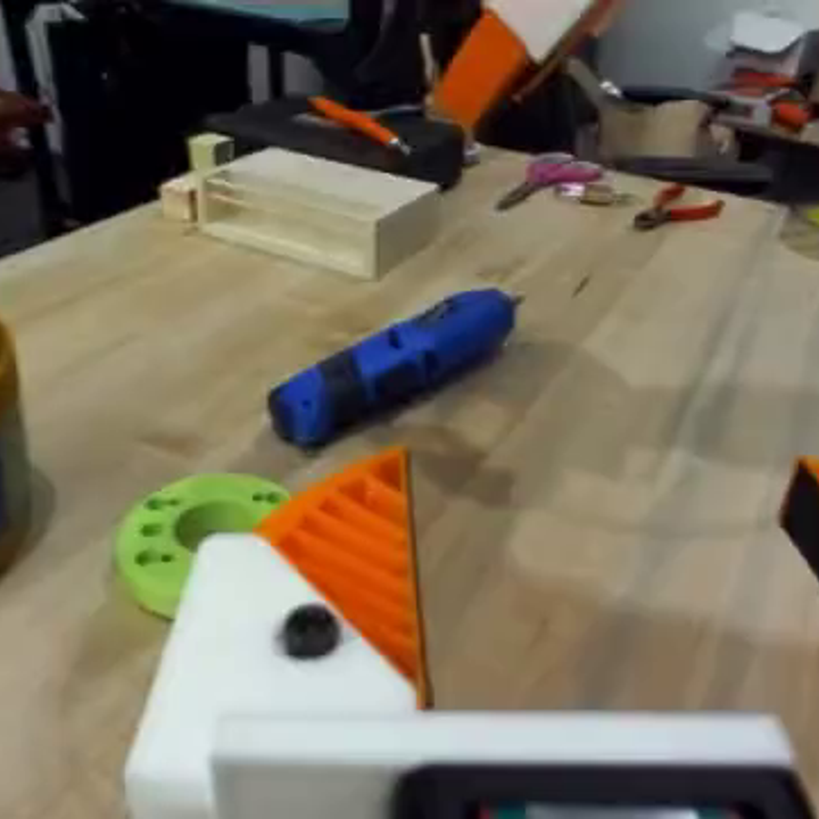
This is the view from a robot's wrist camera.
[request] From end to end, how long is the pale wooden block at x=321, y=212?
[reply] 215 mm
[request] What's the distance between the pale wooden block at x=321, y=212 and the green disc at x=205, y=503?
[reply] 354 mm
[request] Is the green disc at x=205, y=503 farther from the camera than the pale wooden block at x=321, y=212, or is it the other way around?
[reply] the pale wooden block
